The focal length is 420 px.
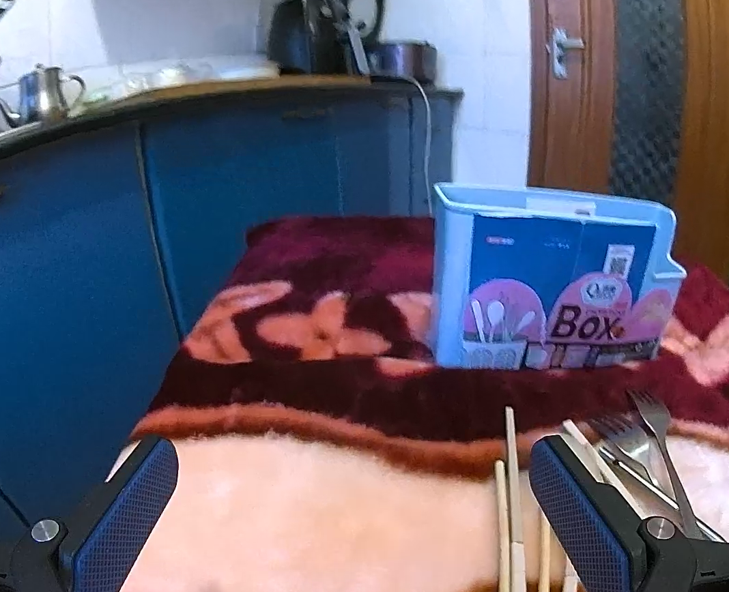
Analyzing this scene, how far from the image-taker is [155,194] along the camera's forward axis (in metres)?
0.53

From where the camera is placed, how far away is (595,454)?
189 mm

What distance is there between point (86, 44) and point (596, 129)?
1.54 metres

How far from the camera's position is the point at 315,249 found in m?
0.46

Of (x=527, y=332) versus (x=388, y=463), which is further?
(x=527, y=332)

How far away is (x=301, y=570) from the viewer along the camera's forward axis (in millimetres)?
148

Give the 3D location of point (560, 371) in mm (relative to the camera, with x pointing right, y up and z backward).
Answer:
(134, -50, -262)

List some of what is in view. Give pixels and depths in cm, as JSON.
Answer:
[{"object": "light blue utensil box", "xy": [551, 273], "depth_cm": 23.3}]

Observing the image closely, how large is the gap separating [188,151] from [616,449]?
622 millimetres

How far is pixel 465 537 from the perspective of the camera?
16.0 cm

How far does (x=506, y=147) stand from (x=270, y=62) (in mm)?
874

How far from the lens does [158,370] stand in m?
0.60

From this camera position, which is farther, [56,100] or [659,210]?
[56,100]

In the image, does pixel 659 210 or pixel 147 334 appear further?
pixel 147 334

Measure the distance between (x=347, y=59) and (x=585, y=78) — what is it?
2.611 ft

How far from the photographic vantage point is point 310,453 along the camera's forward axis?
207 millimetres

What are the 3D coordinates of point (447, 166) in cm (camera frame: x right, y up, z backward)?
(30.9, 48.6, -150.0)

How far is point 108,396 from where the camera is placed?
1.727 ft
